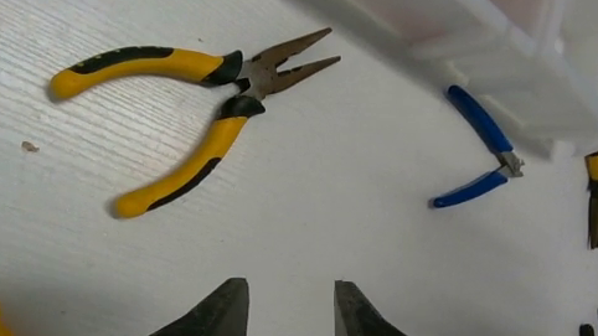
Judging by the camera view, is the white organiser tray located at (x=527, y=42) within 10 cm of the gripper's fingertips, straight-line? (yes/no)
no

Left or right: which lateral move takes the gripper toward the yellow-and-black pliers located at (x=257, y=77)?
left

